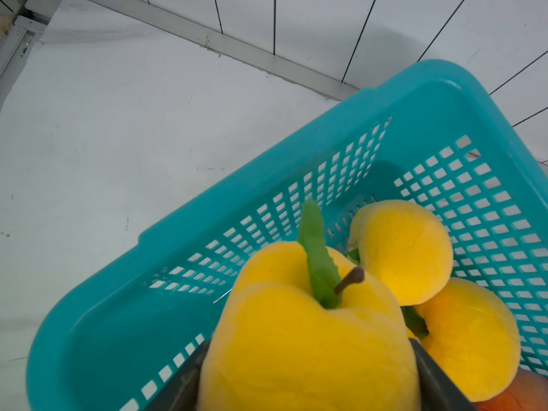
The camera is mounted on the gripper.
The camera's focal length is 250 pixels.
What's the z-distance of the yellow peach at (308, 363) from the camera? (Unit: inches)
2.4
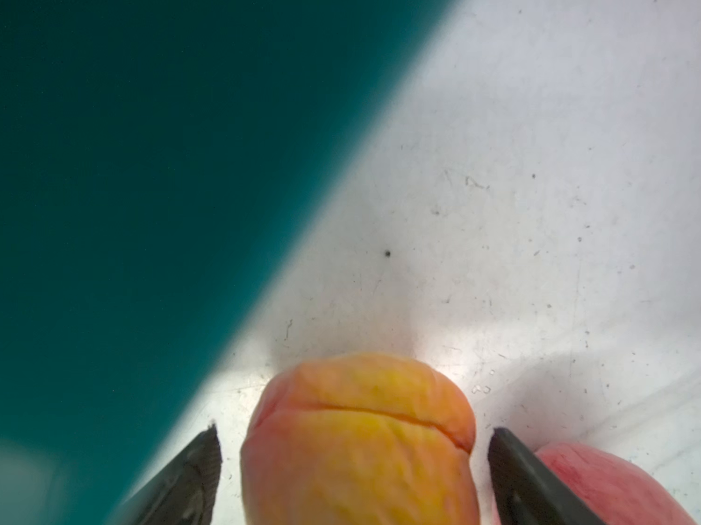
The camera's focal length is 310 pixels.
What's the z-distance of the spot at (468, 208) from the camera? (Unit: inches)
4.8
